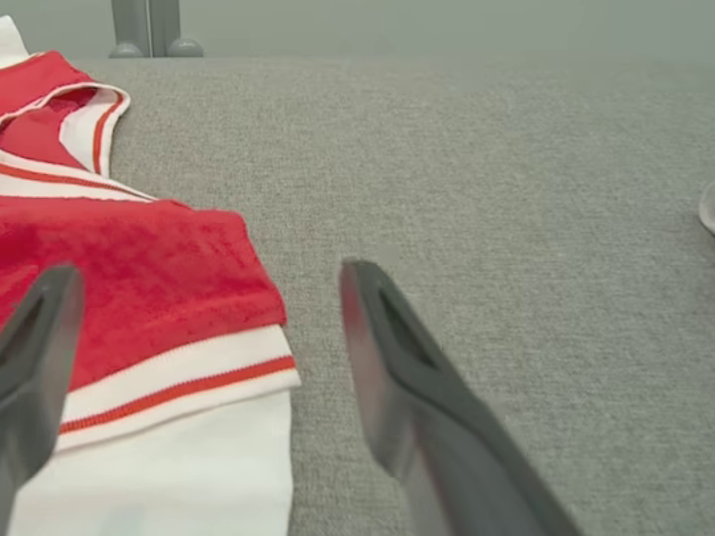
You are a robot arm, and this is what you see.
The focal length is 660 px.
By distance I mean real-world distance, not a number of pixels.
Question: I want to know how far the point at x=74, y=434 is from the point at x=399, y=89. Tell me briefly.
Answer: Close to 25.1 cm.

Question: Measure how much further back the point at x=498, y=36 is relative to the point at x=471, y=268. Tell me briefly.
Answer: About 46.4 cm further away.

Question: Compared with the point at x=179, y=183, is the point at x=553, y=130 farther from the camera? Answer yes or no.
Answer: yes

